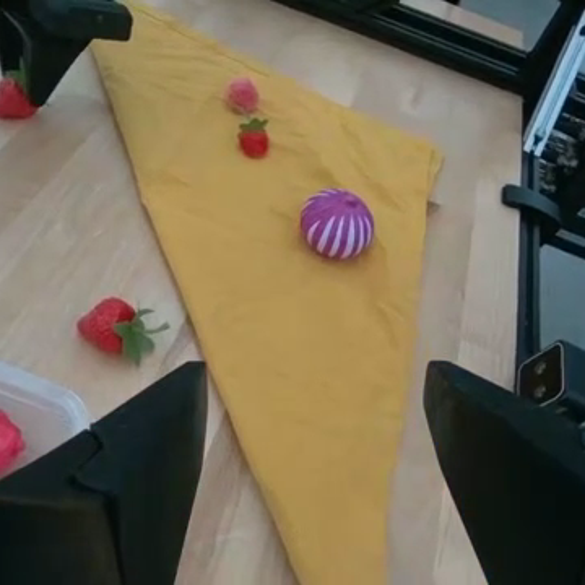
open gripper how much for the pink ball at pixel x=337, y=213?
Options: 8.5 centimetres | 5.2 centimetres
5.2 centimetres
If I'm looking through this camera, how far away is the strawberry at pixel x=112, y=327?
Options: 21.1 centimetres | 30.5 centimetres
30.5 centimetres
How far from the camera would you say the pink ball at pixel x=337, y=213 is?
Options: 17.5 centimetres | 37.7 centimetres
37.7 centimetres
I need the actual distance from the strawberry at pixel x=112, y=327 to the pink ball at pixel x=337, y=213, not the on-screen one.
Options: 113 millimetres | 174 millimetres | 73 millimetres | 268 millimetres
174 millimetres
